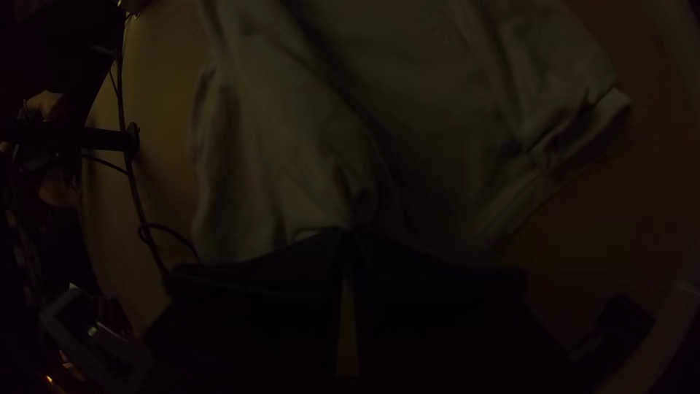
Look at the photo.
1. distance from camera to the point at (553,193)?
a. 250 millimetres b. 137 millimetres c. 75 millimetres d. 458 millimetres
b. 137 millimetres
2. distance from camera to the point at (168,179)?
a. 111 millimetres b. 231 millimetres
b. 231 millimetres
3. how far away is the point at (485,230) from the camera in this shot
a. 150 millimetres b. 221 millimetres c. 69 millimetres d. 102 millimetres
a. 150 millimetres
